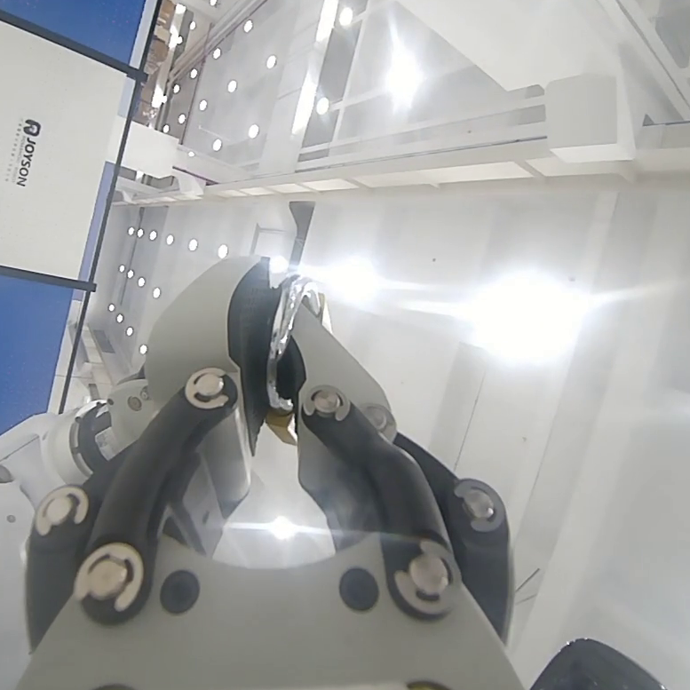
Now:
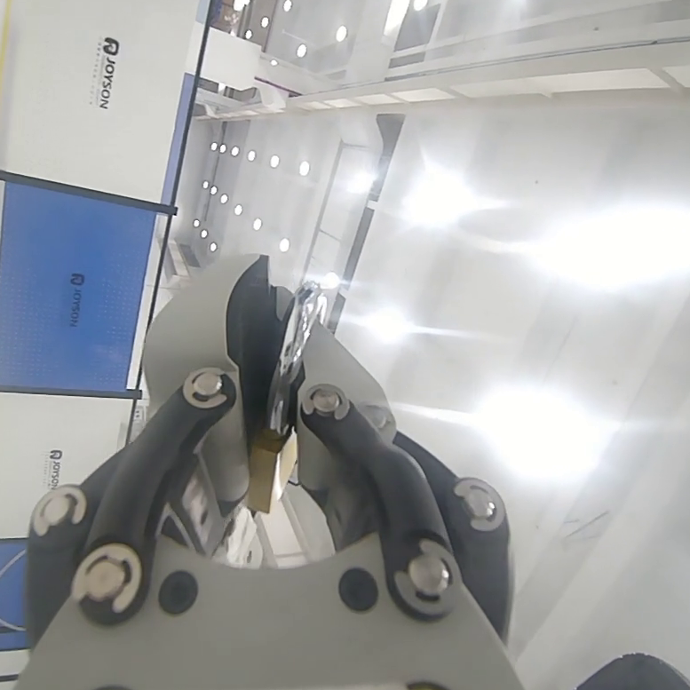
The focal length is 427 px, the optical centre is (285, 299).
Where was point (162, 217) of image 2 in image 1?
[78, 296]
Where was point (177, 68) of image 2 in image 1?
[98, 154]
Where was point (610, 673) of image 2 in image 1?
[561, 664]
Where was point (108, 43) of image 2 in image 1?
[29, 124]
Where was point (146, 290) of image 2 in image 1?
[58, 379]
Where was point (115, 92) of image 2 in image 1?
[34, 171]
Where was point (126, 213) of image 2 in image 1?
[39, 291]
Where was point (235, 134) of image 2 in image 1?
[153, 219]
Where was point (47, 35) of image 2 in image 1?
out of view
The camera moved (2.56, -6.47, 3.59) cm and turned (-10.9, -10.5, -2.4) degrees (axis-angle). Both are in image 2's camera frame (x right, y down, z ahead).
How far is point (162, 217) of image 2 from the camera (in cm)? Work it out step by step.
Match in image 1: (78, 296)
Lens distortion: small
Corrected for the turn = (78, 296) rotated by (10.9, 10.5, 2.4) degrees = (167, 210)
Parallax in y = 210 − 217 = -7 px, too small to triangulate
Estimated depth ≈ 301.2 cm
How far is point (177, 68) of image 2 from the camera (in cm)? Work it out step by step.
Match in image 1: (98, 154)
Lens distortion: small
Corrected for the turn = (98, 154) rotated by (10.9, 10.5, 2.4) degrees = (181, 62)
Parallax in y = 62 − 68 = -6 px, too small to triangulate
Estimated depth ≈ 265.5 cm
